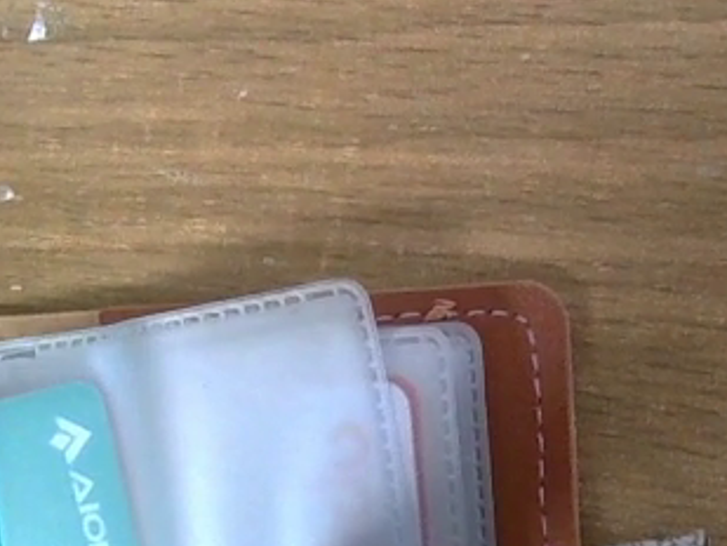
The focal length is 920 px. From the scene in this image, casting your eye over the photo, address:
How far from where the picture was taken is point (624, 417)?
3.76 inches

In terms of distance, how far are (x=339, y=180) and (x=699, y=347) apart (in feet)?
0.15

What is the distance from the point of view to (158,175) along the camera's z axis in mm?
119

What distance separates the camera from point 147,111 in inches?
4.70

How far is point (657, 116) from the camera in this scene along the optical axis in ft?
0.31

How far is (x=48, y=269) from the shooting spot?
0.12 metres

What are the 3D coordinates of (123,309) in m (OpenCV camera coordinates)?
(-0.029, 0.005, 0.118)

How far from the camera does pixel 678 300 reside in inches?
3.69

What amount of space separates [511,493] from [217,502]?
1.23 inches

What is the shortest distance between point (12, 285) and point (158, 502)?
41 millimetres

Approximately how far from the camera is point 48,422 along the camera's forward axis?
0.11 m

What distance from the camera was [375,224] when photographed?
0.11m

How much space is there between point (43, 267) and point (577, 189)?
7.0cm

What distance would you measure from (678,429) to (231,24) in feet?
0.23

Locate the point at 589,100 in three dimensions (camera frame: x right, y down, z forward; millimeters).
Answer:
(24, -19, 98)

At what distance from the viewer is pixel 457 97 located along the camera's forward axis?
0.10 metres

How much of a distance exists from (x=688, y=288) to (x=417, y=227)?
0.101 ft

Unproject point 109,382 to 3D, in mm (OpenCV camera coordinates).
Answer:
(-28, 12, 105)
